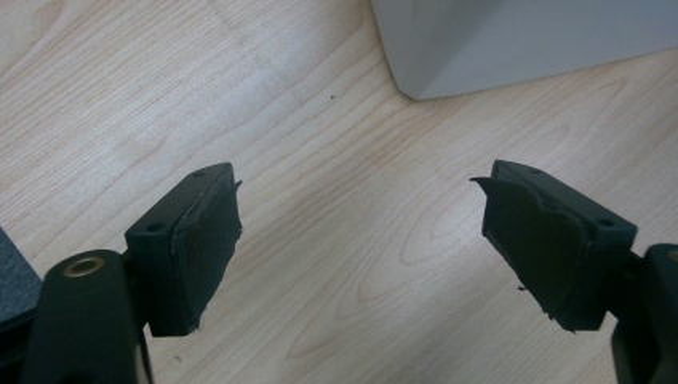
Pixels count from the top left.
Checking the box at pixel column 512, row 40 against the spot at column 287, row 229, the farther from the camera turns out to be the spot at column 287, row 229.
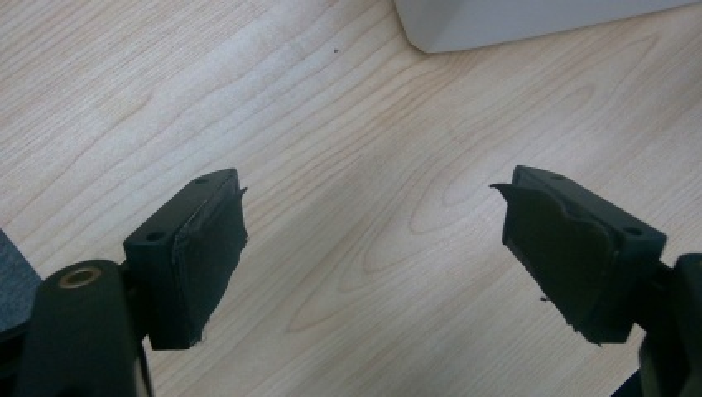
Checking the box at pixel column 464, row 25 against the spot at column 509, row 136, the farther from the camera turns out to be the spot at column 509, row 136.
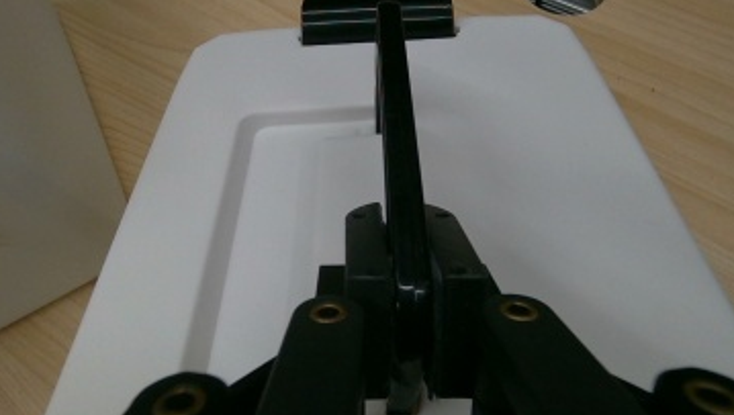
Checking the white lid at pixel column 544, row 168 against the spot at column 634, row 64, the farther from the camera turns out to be the spot at column 634, row 64.
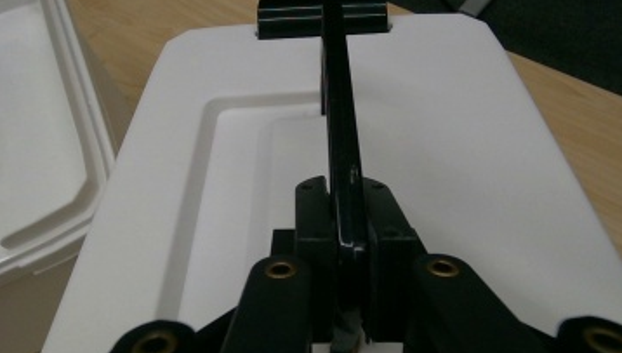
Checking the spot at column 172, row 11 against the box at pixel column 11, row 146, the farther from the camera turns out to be the spot at column 172, row 11.
